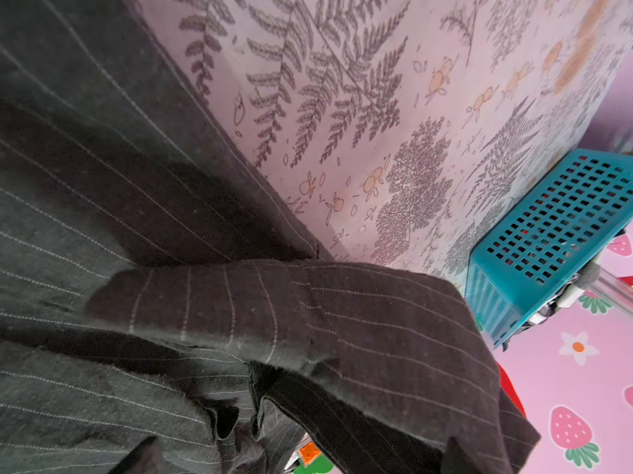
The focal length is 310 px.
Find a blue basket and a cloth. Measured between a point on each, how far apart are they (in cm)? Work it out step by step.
Blue basket: at (584, 201), depth: about 38.2 cm
Cloth: at (30, 335), depth: about 11.4 cm
Offset in the image plane: about 45.0 cm
Depth offset = 38.2 - 11.4 = 26.8 cm
Total distance = sqrt(offset in the image plane^2 + depth offset^2) = sqrt(45.0^2 + 26.8^2) = 52.4 cm
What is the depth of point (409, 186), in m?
0.222
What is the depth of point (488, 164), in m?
0.284
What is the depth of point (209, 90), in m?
0.103
